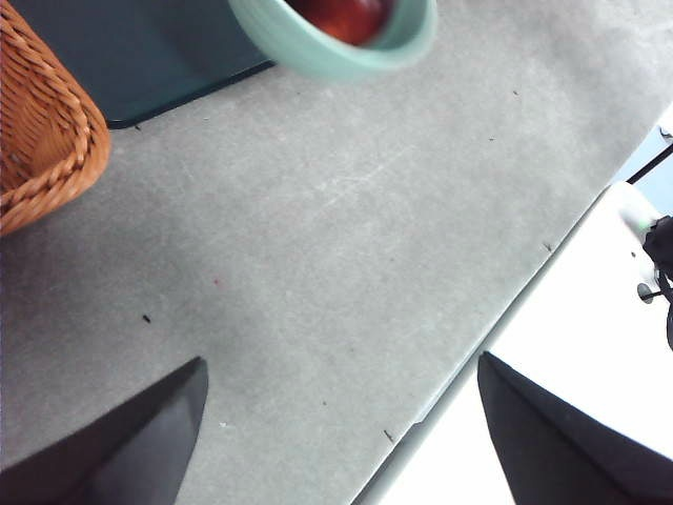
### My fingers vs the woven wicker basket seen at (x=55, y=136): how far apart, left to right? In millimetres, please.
141 to the left

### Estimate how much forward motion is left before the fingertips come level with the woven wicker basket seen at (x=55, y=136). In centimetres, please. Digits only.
13.2

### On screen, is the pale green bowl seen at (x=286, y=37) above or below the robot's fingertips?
above

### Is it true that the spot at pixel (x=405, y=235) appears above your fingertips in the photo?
yes

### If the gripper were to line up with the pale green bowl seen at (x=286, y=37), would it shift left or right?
left

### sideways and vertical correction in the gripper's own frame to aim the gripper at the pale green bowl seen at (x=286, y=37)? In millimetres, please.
27 to the left and 86 up

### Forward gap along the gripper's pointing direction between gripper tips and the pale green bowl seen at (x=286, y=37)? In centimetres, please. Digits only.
12.8

